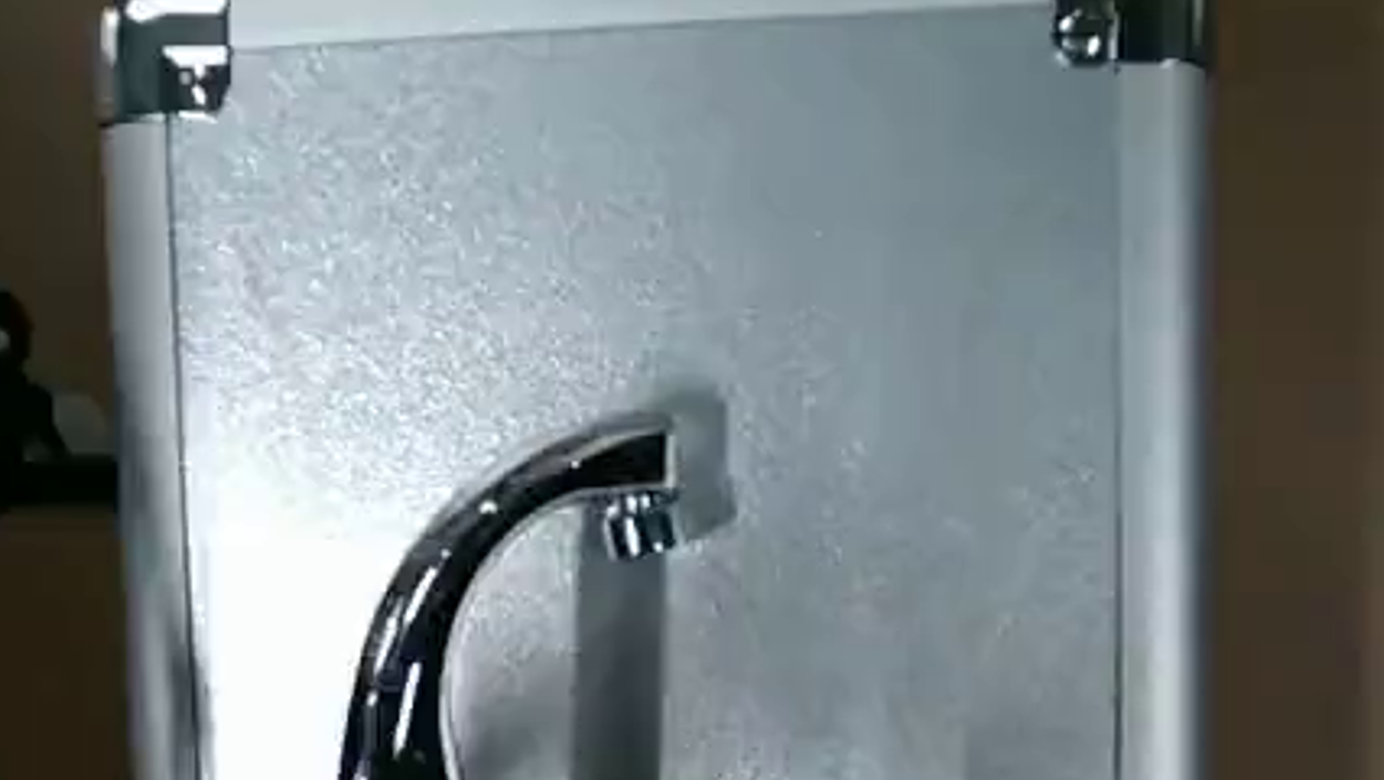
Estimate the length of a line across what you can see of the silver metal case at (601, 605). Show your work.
Actual size ≈ 15.4 cm
Edges: (131, 629), (1199, 576)
Apparent size = √((1199 − 131)² + (629 − 576)²) = 1069 px
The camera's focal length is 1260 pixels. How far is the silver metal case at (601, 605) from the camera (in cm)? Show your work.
Distance from the camera = focal length × actual size ÷ apparent size = 1260 × 15.4 ÷ 1069 = 18.2 cm
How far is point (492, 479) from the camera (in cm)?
18.0
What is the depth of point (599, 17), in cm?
17.4
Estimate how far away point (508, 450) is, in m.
0.18
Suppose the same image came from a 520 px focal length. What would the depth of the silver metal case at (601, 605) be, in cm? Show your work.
Distance from the camera = focal length × actual size ÷ apparent size = 520 × 15.4 ÷ 1069 = 7.5 cm
